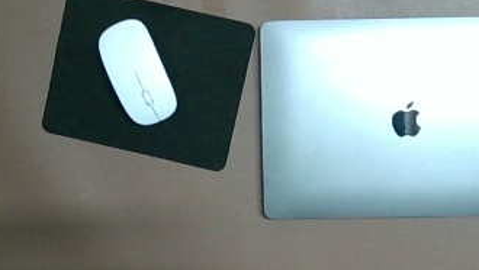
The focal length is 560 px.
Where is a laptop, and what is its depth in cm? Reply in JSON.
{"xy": [412, 115], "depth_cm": 59.6}
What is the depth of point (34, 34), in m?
0.61
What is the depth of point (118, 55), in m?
0.58
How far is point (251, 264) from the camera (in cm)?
62.3
